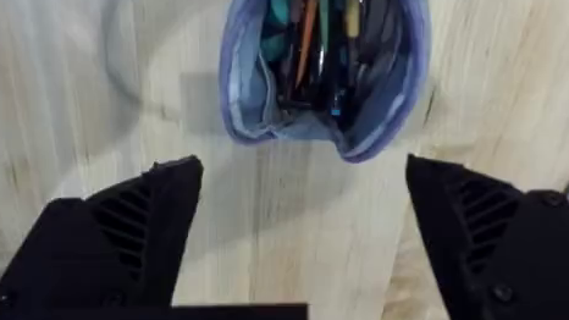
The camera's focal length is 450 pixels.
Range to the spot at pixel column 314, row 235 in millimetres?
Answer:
412 millimeters
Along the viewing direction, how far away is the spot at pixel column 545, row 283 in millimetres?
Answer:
116 millimeters
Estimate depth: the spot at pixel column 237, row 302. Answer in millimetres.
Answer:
452 millimeters
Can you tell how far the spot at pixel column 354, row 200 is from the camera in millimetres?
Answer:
394 millimeters
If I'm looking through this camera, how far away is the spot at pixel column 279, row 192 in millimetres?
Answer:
389 millimeters
